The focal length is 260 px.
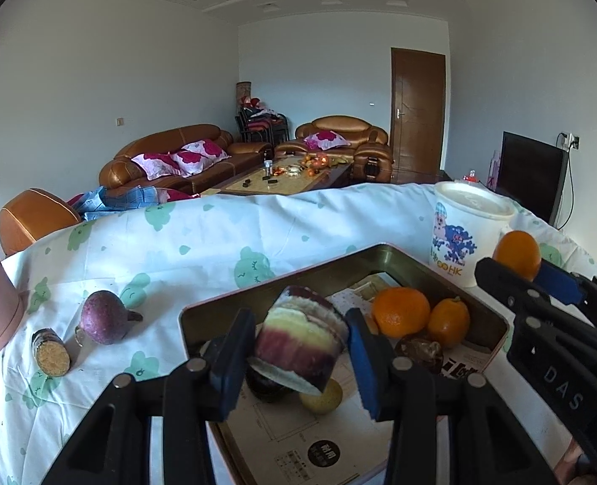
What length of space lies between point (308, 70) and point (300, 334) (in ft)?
14.793

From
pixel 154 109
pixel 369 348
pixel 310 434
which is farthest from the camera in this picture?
pixel 154 109

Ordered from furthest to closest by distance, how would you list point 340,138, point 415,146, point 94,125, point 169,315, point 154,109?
point 415,146, point 340,138, point 154,109, point 94,125, point 169,315

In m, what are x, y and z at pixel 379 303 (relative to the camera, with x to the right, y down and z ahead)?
(0.062, 0.047, 0.187)

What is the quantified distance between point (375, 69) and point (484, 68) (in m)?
1.914

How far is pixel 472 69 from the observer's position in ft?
6.859

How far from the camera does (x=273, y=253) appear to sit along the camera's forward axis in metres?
0.292

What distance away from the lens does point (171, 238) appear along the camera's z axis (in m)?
0.283

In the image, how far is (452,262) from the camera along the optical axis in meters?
0.240

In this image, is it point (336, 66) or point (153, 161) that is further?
point (336, 66)

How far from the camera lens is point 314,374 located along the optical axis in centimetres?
8.4

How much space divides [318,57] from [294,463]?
15.053 ft

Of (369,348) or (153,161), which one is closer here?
(369,348)

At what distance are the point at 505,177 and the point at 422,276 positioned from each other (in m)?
1.845

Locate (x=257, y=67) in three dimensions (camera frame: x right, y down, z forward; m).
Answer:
(-0.718, -3.089, 3.731)

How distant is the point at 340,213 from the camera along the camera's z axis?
0.310 metres

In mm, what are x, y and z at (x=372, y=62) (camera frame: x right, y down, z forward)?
(1168, -2874, 3247)

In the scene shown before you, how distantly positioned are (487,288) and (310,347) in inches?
4.13

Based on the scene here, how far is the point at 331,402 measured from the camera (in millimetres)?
134

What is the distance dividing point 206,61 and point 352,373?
14.102 ft

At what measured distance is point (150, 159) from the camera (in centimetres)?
202.4

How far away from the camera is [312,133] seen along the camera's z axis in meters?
3.612

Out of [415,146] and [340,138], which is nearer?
[340,138]
